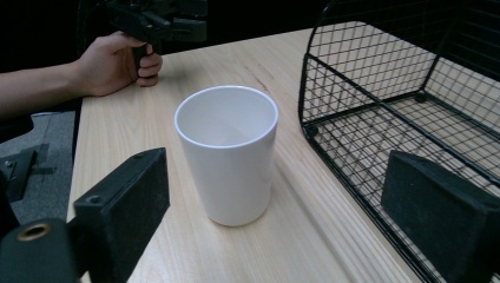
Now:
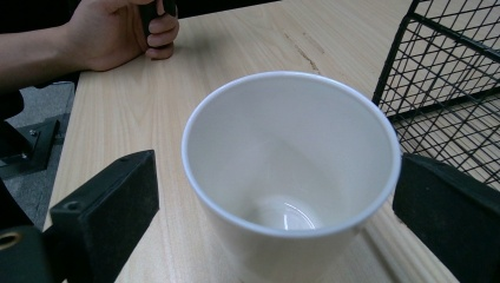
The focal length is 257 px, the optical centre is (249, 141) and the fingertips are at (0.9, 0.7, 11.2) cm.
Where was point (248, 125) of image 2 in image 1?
[210, 117]
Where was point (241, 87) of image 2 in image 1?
[204, 93]
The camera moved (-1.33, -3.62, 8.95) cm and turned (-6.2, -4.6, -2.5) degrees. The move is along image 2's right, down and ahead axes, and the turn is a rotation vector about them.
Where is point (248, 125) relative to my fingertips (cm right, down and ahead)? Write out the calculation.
Same point in image 1: (210, 117)
Lens distortion: small
Without the rotation = (210, 117) rotated by (6.2, 4.6, 2.5) degrees = (232, 88)
Shift in y = 88 - 125 = -37 px
Pixels from centre = 88 - 141 = -53 px
Depth = (focal length * move down - pixels from centre * move ahead) / shift = (257 * (-3.62) - (-53) * 8.95) / (-37) = (-930.34 - (-474.35)) / (-37) = -455.99 / (-37) = 12.3 cm
Right of the camera = (x - centre x) * depth / focal length = (248 - 249) * 12.3 / 257 = 0.0 cm
Down from the camera = (y - centre y) * depth / focal length = (125 - 141) * 12.3 / 257 = -0.8 cm
Offset = (right, down, depth) - fingertips = (0.0, -0.8, 12.3) - (0.9, 0.7, 11.2) = (-0.9, -1.5, 1.1) cm
Between the fingers? maybe
